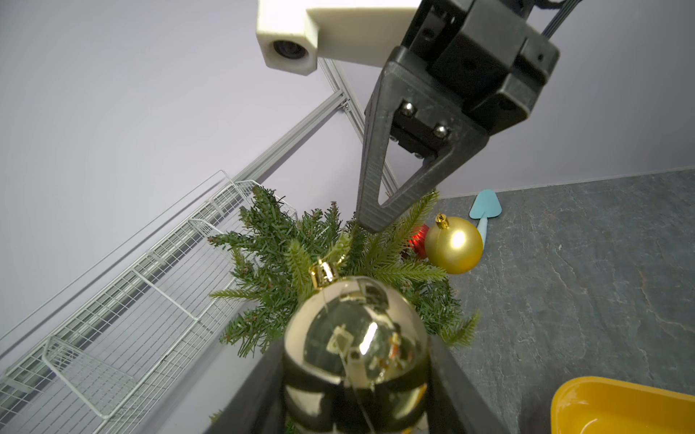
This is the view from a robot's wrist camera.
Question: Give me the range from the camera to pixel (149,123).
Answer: Roughly 0.439m.

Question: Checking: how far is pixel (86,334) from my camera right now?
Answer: Roughly 0.367m.

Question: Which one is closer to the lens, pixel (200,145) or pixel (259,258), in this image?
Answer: Pixel (259,258).

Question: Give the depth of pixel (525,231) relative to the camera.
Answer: Roughly 0.525m.

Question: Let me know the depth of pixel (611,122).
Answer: Roughly 0.472m.

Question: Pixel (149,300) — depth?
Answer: Roughly 0.424m.

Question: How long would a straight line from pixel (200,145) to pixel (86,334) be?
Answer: Roughly 0.340m.

